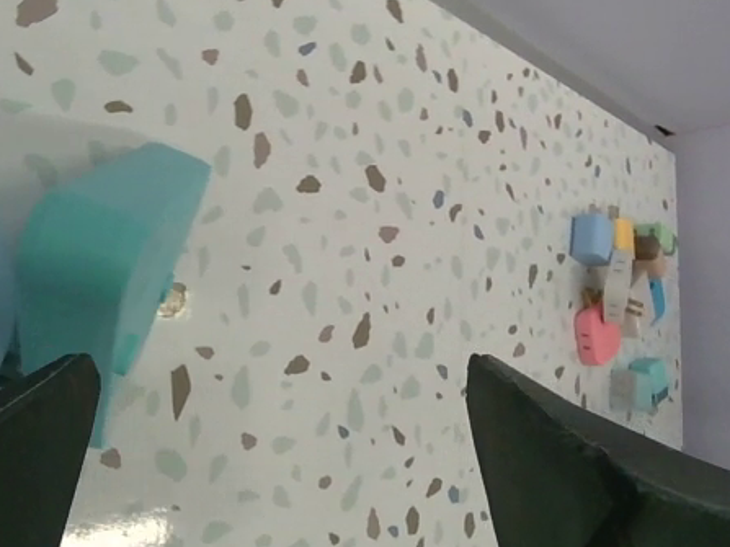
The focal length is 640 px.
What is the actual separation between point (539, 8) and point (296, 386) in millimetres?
392

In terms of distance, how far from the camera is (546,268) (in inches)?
23.52

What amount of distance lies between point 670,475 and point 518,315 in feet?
1.587

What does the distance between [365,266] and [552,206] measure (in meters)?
0.273

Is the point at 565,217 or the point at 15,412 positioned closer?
the point at 15,412

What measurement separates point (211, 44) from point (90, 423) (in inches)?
9.79

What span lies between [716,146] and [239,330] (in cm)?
79.8

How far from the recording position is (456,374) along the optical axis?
1.588 feet

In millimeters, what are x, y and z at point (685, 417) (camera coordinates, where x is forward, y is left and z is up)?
(877, -422, -190)

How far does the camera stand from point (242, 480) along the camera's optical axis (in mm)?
335

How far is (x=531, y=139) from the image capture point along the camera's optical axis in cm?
59.0

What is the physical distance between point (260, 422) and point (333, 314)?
0.268ft

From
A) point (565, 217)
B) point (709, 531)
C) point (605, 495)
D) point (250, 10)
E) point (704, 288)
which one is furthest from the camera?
point (704, 288)

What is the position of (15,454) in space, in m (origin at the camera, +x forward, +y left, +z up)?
(0.102, 0.058, -0.030)

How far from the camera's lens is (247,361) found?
341 millimetres

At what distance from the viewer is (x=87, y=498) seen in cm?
27.2

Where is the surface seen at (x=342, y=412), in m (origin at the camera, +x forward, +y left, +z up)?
(0.393, 0.015, -0.085)

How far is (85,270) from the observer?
153mm

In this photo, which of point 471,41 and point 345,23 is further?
point 471,41

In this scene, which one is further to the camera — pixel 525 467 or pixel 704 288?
pixel 704 288

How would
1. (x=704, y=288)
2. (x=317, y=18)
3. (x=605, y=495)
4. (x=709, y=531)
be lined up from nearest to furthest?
1. (x=709, y=531)
2. (x=605, y=495)
3. (x=317, y=18)
4. (x=704, y=288)

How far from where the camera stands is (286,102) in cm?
37.0

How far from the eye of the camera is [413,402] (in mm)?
445
